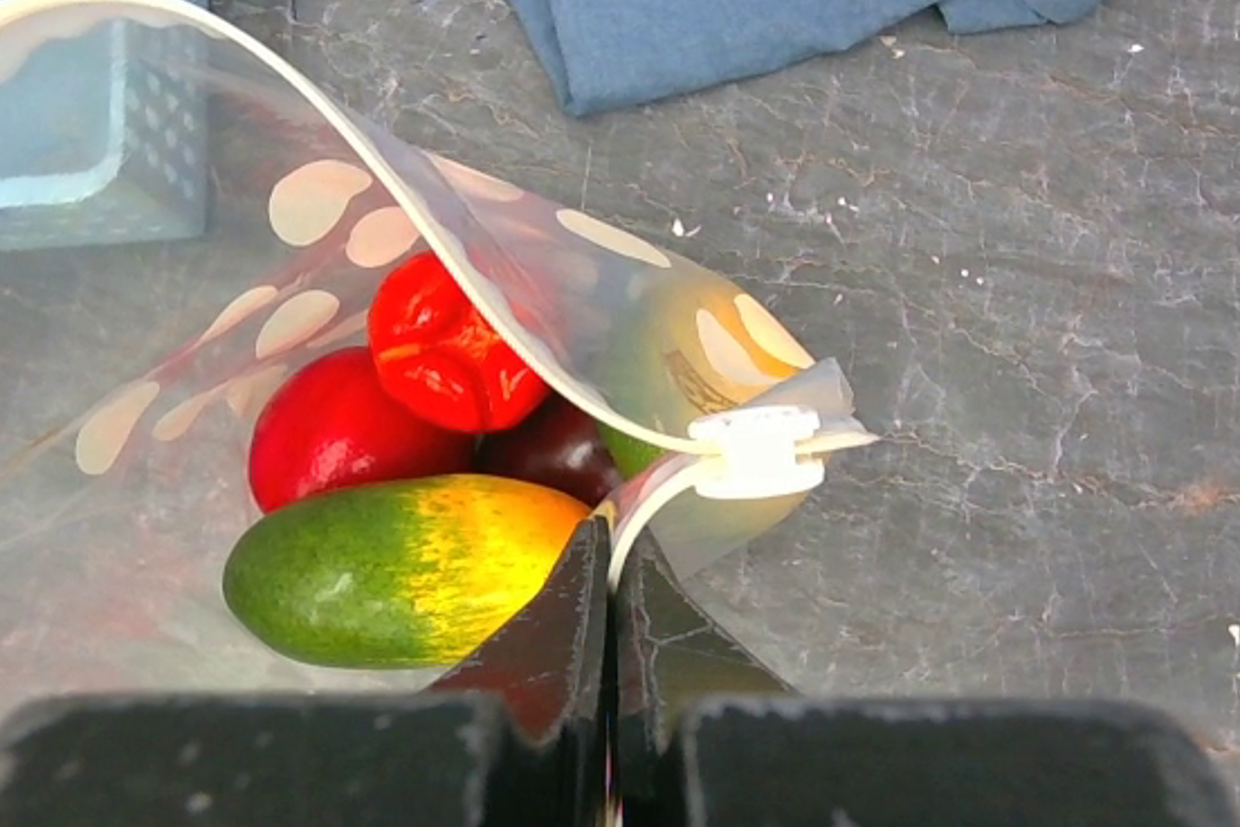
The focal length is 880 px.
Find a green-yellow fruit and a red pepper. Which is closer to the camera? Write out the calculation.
Green-yellow fruit: pixel (400, 565), depth ≈ 24.1 cm
Red pepper: pixel (445, 338), depth ≈ 27.0 cm
Depths: 24.1 < 27.0
Closer to the camera: green-yellow fruit
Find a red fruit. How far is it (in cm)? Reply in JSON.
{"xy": [329, 430], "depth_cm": 28.6}
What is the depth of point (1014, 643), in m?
0.356
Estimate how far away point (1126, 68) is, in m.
0.386
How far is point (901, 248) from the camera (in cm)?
37.7
